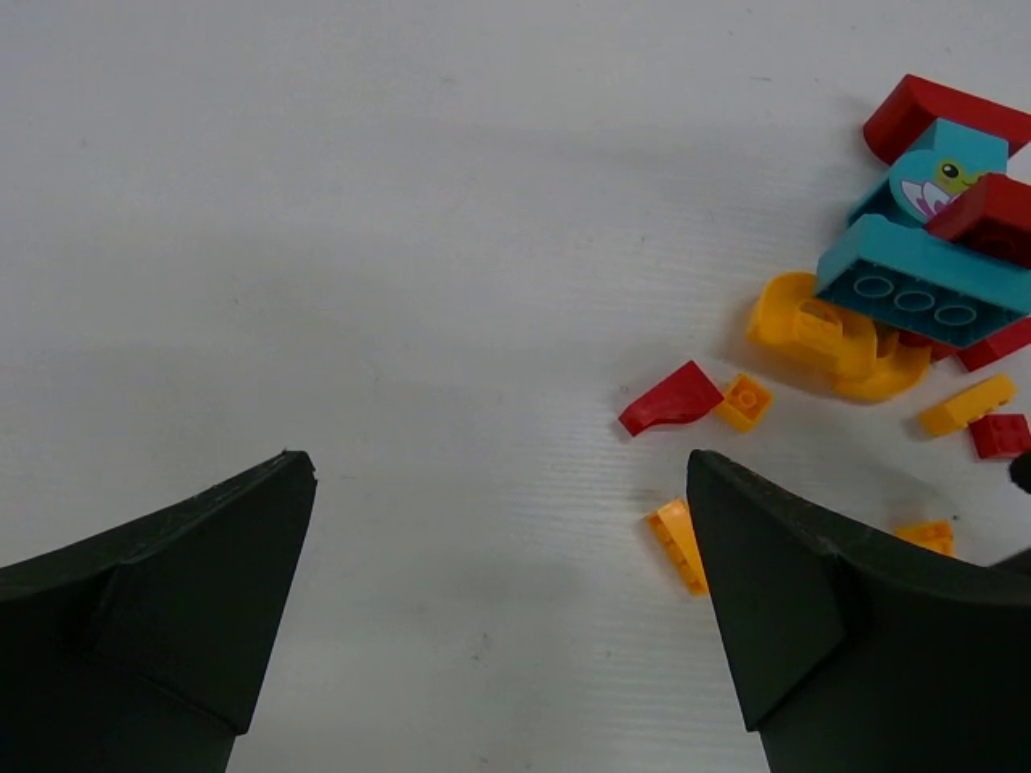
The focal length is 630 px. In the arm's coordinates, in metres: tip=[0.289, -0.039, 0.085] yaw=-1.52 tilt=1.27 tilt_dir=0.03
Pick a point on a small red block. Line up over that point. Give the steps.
Small red block: pixel (685, 395)
Where the gripper would land: (484, 524)
Gap right in the picture ≈ 0.071 m
Gap up in the picture ≈ 0.045 m
Picture right, in the arm's axes = (cos(yaw), sin(yaw)) = (cos(-1.52), sin(-1.52)) = (0.051, -0.999)
Picture up, in the arm's axes = (-sin(yaw), cos(yaw)) = (0.999, 0.051)
Move = gap right × picture right + gap up × picture up = 0.071 × (0.051, -0.999) + 0.045 × (0.999, 0.051) = (0.049, -0.069) m
Goal = tip + move = (0.289, -0.039) + (0.049, -0.069) = (0.338, -0.108) m
Distance to move = √(0.049² + (-0.069)²) = 0.085 m
Lined up already (within 0.02 m)? 0.085 ≥ 0.02, so no
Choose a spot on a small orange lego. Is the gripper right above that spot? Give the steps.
Small orange lego: pixel (746, 398)
Where the gripper would land: (484, 524)
Gap right in the picture ≈ 0.098 m
Gap up in the picture ≈ 0.047 m
Picture right, in the arm's axes = (cos(yaw), sin(yaw)) = (cos(-1.52), sin(-1.52)) = (0.051, -0.999)
Picture up, in the arm's axes = (-sin(yaw), cos(yaw)) = (0.999, 0.051)
Move = gap right × picture right + gap up × picture up = 0.098 × (0.051, -0.999) + 0.047 × (0.999, 0.051) = (0.052, -0.096) m
Goal = tip + move = (0.289, -0.039) + (0.052, -0.096) = (0.341, -0.135) m
Distance to move = √(0.052² + (-0.096)²) = 0.109 m
Lined up (within 0.02 m)? 0.109 ≥ 0.02, so no
